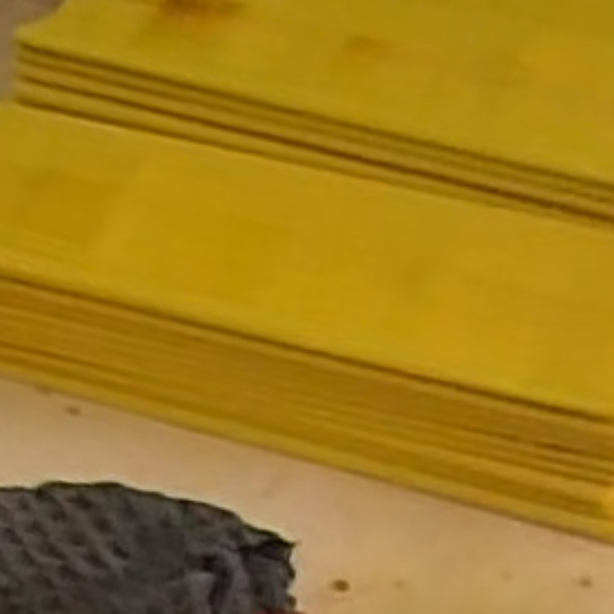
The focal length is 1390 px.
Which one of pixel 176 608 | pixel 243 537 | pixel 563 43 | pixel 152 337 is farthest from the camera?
pixel 563 43

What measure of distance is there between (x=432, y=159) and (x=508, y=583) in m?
0.217

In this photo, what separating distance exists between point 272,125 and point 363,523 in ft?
0.734

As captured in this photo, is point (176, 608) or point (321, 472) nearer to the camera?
point (176, 608)

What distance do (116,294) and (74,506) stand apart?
0.106 metres

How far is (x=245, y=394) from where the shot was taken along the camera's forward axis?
2.122 feet

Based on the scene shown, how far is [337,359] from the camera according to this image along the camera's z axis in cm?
62.0

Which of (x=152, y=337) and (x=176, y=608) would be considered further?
(x=152, y=337)

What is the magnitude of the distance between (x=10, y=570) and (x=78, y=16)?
33.3cm

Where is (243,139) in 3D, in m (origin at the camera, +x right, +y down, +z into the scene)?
(-0.033, -0.086, 0.722)

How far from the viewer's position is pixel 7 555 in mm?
565

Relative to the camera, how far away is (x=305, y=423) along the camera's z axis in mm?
645

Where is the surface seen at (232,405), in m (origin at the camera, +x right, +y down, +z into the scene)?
(-0.035, 0.047, 0.653)

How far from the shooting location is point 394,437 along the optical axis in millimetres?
633

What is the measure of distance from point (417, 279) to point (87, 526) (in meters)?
0.189

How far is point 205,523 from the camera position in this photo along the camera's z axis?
1.939 ft

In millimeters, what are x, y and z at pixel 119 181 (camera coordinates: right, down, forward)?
(-96, -64, 717)

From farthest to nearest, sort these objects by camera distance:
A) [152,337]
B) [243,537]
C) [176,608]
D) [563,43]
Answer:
[563,43], [152,337], [243,537], [176,608]

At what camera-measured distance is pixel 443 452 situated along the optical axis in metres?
0.627

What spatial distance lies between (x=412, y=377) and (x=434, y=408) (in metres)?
0.018

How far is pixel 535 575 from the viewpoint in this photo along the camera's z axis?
1.978 feet

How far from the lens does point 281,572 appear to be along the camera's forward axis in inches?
22.99
